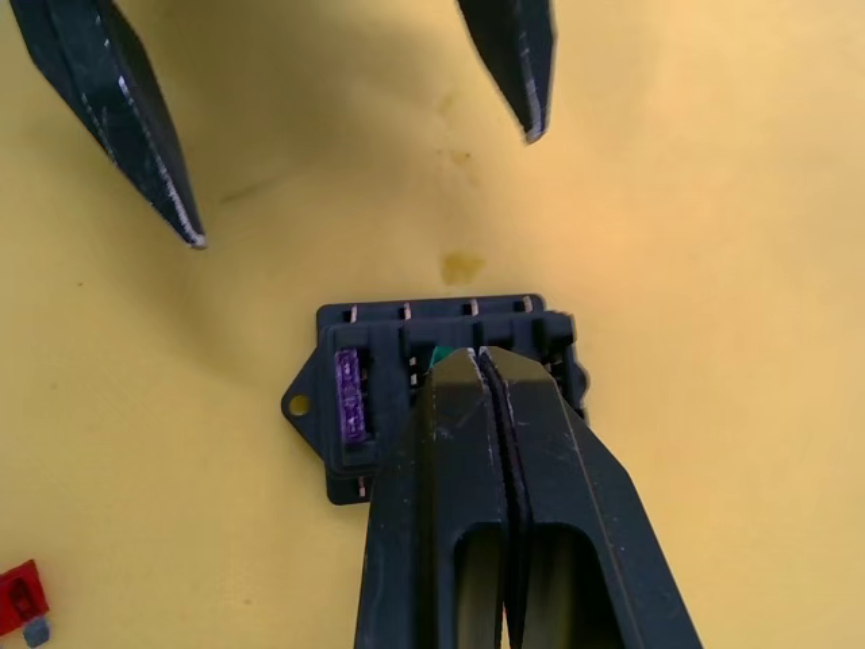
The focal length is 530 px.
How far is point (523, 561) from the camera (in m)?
0.061
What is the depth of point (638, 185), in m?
0.175
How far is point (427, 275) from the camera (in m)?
0.157
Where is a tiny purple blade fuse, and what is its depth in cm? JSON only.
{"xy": [349, 395], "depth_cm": 12.5}
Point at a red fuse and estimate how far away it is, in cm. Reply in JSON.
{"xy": [22, 595], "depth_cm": 11.8}
